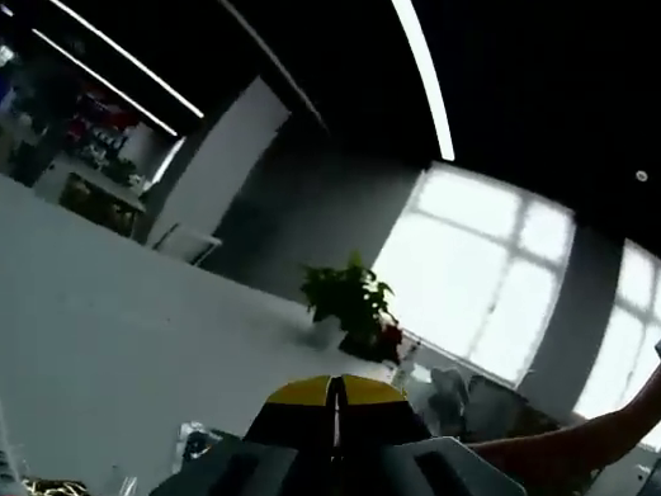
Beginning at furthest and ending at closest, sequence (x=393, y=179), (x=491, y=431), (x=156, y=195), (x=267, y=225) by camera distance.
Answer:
(x=267, y=225) > (x=393, y=179) > (x=156, y=195) > (x=491, y=431)

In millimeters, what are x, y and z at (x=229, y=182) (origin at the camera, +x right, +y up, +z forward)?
(-1052, 696, 2608)

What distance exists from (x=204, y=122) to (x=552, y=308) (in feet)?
12.487

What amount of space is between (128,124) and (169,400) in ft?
19.147

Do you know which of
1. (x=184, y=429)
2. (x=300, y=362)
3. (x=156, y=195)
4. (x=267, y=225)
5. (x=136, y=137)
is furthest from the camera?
(x=136, y=137)

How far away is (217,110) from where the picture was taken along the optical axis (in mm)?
2363

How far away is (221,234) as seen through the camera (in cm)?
331.4

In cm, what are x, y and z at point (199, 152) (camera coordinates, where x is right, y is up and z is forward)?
(-123.3, 91.7, 222.8)

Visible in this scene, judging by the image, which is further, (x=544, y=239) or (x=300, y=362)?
(x=544, y=239)

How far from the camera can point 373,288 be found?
40.90 inches

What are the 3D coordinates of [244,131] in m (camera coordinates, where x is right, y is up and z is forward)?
(-0.875, 1.203, 2.474)

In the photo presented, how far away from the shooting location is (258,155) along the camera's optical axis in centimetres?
273.6

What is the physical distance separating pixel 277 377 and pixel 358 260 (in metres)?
0.659

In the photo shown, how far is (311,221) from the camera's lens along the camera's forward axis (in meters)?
2.930

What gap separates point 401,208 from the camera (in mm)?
2646

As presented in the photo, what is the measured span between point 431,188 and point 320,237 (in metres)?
1.291

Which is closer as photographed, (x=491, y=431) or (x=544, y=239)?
(x=491, y=431)

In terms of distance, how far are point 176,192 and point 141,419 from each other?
2.472m

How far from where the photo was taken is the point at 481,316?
2.004 meters

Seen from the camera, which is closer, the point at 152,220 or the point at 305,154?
the point at 152,220

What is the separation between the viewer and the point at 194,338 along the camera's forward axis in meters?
0.471

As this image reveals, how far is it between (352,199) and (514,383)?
2.429 m

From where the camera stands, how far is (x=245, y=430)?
290 mm
